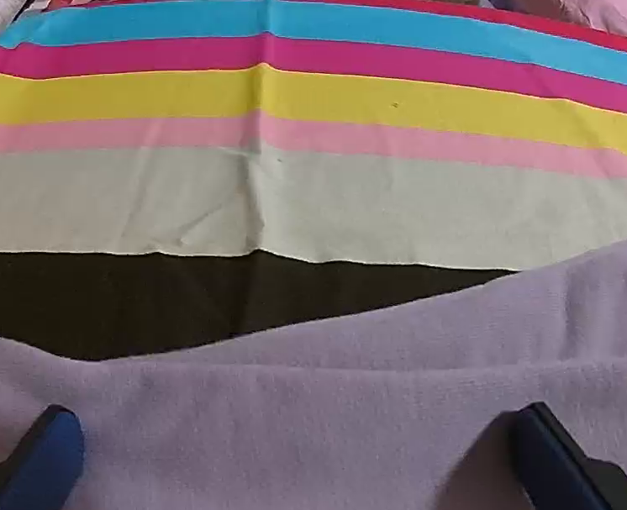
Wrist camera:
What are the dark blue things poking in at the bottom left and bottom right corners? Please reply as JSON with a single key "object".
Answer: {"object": "gripper fingers"}
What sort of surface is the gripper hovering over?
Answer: It's over a soft surface of spread-out cloth, perhaps a bed.
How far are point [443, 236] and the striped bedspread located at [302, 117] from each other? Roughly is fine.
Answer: Somewhere around 9cm.
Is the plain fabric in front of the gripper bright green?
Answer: No, that plain fabric is a pale purple, or lavender, colour.
